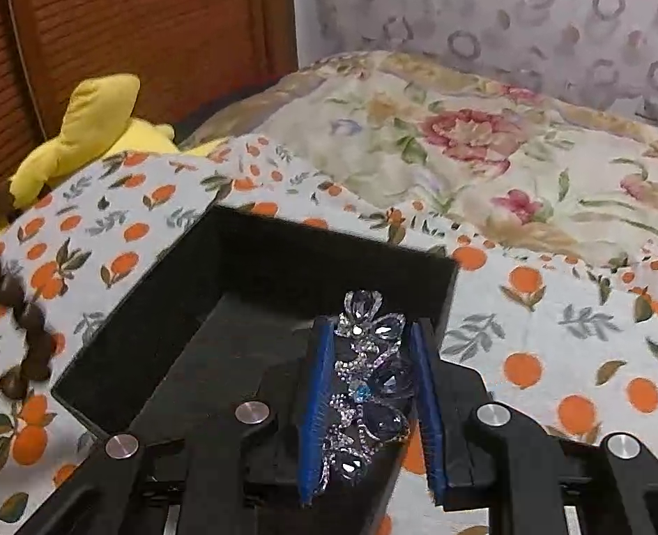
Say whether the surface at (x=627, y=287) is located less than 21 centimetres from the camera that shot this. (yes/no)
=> no
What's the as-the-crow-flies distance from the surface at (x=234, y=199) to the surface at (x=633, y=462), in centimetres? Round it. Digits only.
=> 30
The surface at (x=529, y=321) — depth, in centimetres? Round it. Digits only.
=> 22
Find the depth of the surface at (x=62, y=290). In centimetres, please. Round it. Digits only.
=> 26
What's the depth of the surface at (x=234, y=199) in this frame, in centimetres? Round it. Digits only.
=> 32
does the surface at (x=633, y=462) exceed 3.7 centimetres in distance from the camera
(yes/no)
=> yes
